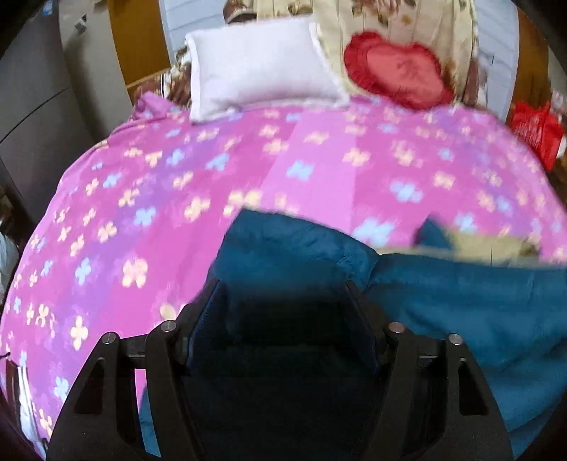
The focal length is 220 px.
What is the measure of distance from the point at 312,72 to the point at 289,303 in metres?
0.587

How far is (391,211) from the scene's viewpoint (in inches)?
9.14

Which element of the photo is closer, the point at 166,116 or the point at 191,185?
the point at 191,185

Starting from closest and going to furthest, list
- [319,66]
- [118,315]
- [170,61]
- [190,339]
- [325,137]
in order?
[190,339] → [118,315] → [325,137] → [319,66] → [170,61]

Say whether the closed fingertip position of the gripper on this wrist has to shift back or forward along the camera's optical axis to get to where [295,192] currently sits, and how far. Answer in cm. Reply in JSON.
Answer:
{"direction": "forward", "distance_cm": 13.2}

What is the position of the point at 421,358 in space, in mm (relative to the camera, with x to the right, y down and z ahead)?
(51, 46, 57)

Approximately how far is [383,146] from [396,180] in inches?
3.97

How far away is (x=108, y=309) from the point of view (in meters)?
0.171

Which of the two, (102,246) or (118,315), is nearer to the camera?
(118,315)

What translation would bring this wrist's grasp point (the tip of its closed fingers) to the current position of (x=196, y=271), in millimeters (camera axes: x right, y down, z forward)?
(-81, 3, 68)

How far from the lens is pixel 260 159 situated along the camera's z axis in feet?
1.035

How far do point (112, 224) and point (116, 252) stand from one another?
0.216 feet

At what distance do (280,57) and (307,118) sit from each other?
23.1 cm

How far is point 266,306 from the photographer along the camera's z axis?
0.118 metres

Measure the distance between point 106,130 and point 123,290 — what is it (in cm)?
152.8

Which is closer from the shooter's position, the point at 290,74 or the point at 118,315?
the point at 118,315

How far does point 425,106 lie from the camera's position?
54.9 centimetres

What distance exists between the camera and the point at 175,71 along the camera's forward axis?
0.554 m

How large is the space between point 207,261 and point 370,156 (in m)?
0.280

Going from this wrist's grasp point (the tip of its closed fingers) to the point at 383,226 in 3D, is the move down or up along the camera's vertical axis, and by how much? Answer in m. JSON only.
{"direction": "up", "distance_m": 0.041}

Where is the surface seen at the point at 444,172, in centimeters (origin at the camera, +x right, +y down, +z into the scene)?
(27.5, -9.9, 28.0)

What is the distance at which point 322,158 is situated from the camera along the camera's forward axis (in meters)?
0.308

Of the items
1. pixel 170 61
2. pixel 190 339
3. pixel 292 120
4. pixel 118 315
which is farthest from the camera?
pixel 170 61

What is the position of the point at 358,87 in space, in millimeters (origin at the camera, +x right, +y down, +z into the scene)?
(279, -518, 619)

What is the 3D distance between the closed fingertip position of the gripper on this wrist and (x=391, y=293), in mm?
83

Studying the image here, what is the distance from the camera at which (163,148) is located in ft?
1.263

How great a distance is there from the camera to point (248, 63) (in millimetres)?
436
